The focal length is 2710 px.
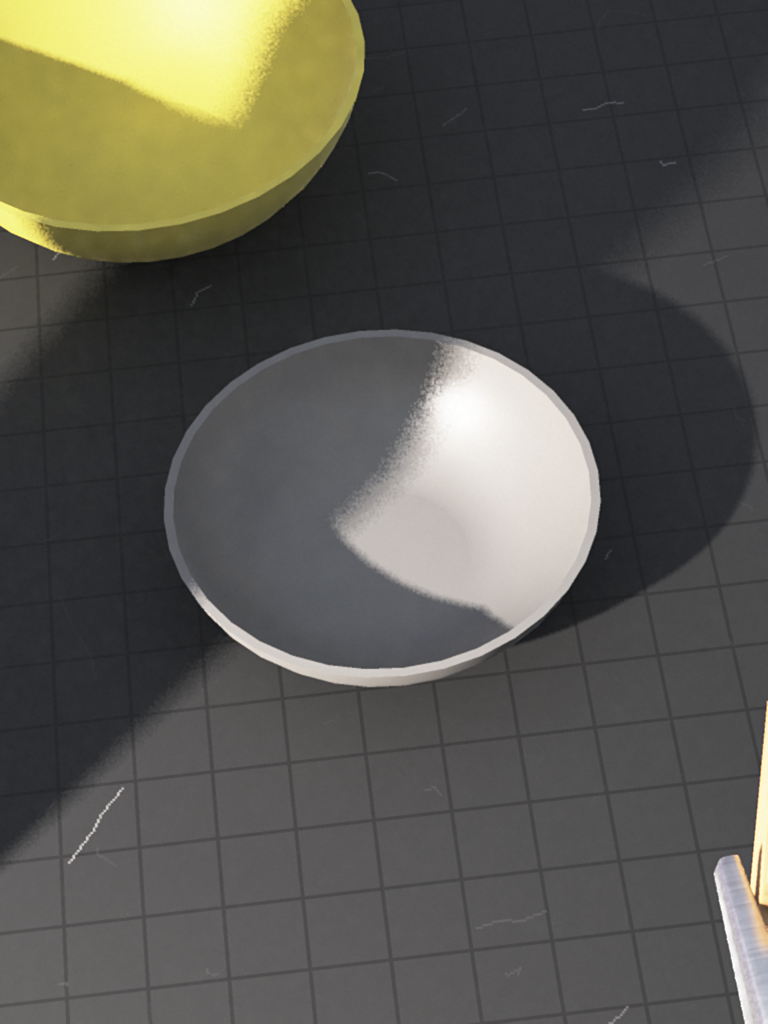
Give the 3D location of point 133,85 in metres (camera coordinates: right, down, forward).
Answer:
(-0.096, -0.163, 1.035)

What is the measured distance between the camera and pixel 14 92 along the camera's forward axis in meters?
1.02

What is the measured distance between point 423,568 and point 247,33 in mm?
249

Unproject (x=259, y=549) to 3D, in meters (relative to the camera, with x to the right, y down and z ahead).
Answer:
(-0.041, 0.012, 0.898)

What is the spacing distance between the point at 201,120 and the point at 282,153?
0.04m

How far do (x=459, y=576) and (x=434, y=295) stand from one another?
127 millimetres

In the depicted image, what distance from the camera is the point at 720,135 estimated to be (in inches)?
39.86

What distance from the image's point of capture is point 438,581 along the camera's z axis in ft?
2.92

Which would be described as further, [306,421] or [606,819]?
[306,421]

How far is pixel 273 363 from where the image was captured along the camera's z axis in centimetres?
90.4

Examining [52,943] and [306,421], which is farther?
[306,421]

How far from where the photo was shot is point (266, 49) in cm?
102.2

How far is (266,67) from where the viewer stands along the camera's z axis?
1022mm

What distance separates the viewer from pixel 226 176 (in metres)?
1.01

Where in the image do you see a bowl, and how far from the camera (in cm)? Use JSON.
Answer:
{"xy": [382, 506], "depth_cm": 91.0}

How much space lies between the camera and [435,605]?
2.901 feet

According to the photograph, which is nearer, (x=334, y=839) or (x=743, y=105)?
(x=334, y=839)

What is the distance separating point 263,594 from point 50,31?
26.7 centimetres
